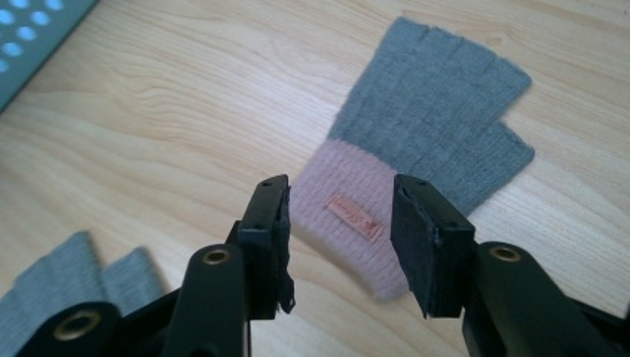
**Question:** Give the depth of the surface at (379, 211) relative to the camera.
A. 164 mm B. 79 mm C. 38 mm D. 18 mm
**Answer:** A. 164 mm

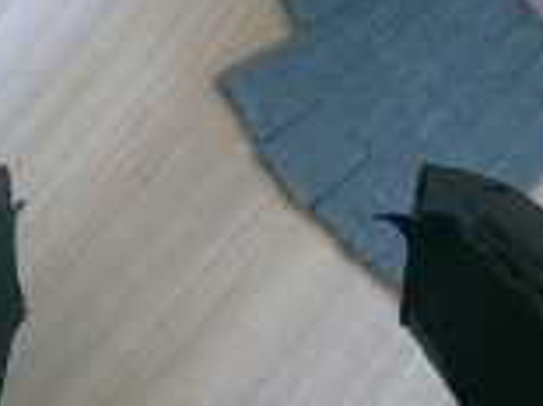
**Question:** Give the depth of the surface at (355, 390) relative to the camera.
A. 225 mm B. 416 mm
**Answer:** A. 225 mm

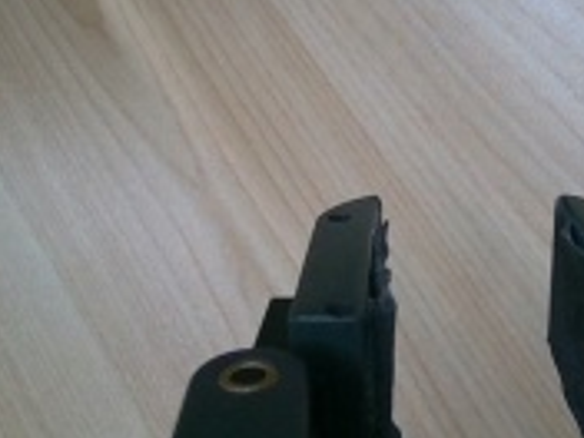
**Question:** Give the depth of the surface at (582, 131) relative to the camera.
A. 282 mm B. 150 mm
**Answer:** B. 150 mm

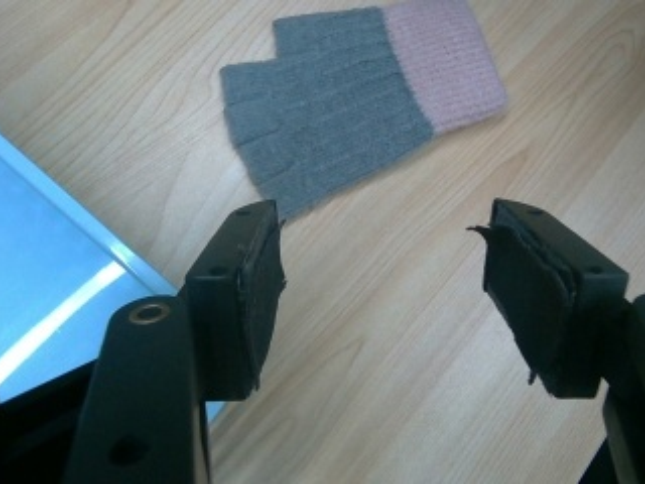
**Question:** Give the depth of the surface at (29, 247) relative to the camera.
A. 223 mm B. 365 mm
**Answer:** A. 223 mm

